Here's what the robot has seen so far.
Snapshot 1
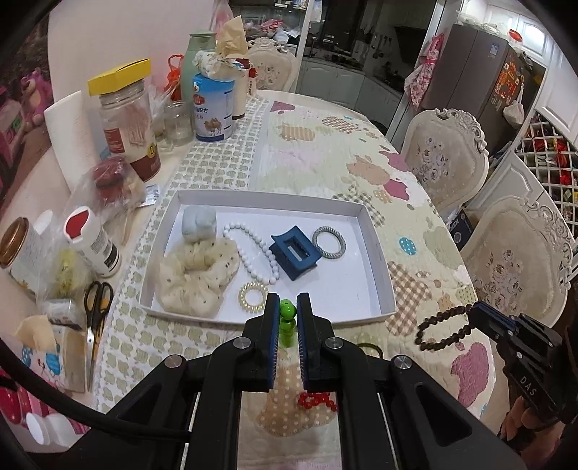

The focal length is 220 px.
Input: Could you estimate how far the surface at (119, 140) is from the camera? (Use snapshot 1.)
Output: 29.0 centimeters.
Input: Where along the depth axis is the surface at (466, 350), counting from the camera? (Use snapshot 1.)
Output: 27.4 centimeters.
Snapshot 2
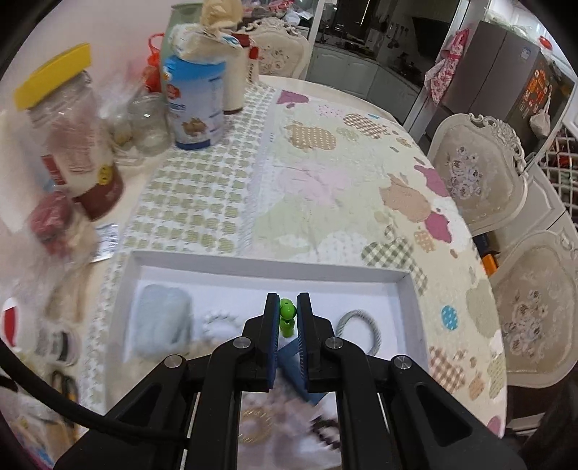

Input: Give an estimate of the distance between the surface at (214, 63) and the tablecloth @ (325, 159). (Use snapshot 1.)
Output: 34.6 centimeters.
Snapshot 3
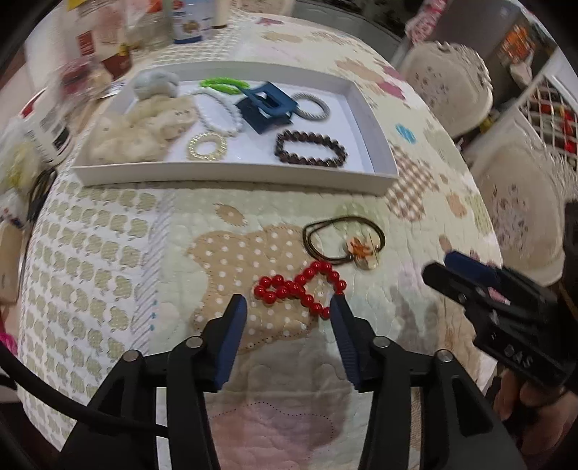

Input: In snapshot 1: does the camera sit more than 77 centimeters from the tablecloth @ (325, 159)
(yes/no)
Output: No.
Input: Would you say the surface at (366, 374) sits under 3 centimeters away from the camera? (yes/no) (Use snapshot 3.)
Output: No.
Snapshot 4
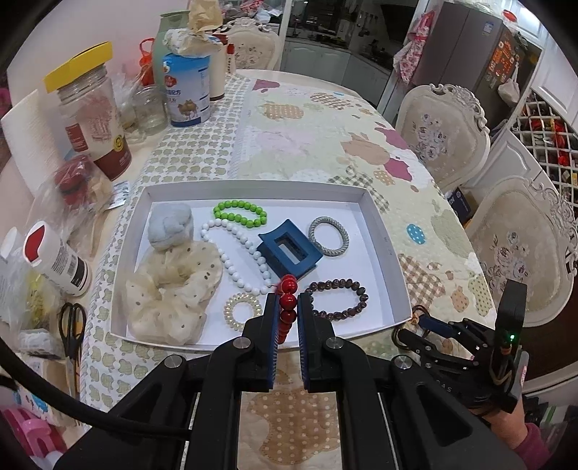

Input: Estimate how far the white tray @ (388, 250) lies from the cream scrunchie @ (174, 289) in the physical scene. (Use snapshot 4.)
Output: 26.6 centimeters.
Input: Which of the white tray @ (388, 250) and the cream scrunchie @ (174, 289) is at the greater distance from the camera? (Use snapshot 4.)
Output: The white tray.
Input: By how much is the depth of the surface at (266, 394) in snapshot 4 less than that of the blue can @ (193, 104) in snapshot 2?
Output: 8.7 centimeters.
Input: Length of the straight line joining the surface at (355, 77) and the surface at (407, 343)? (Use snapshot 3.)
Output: 47.3 centimeters.
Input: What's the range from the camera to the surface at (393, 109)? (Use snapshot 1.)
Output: 196.0 centimeters.
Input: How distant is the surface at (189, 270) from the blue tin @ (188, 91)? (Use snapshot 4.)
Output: 37.1 centimeters.
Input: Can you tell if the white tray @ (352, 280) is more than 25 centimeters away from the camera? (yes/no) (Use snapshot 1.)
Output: Yes.
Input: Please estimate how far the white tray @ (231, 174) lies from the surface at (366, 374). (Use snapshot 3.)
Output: 17.2 centimeters.
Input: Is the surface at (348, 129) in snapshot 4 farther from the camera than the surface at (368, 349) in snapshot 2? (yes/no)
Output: Yes.
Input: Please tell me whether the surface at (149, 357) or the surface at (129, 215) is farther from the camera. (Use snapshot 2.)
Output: The surface at (129, 215).
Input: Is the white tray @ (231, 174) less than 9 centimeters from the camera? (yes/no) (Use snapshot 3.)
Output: No.
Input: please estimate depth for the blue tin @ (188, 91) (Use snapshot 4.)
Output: 33.8 centimeters.
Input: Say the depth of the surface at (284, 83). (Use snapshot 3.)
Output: 27.6 centimeters.
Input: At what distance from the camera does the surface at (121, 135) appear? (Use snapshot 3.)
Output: 14.6 centimeters.
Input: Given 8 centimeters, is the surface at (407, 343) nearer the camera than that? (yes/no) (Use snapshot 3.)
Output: No.
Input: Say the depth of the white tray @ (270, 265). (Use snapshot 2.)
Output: 23.2 centimeters.
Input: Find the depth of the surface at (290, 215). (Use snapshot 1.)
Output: 38.3 centimeters.
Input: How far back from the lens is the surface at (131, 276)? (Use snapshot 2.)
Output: 20.1 centimeters.
